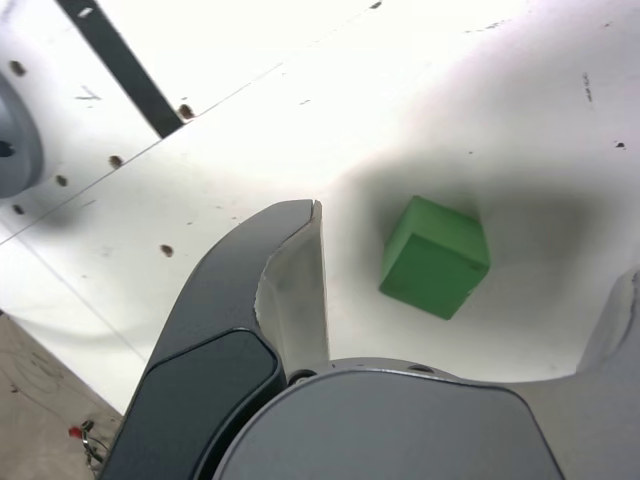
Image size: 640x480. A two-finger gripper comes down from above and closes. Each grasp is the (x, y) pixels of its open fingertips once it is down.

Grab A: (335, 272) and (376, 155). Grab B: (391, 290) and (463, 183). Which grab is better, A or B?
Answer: B

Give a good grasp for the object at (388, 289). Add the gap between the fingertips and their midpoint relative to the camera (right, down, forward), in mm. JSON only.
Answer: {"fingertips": [[379, 200], [500, 260]], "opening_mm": 71, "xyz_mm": [64, -5, 202]}

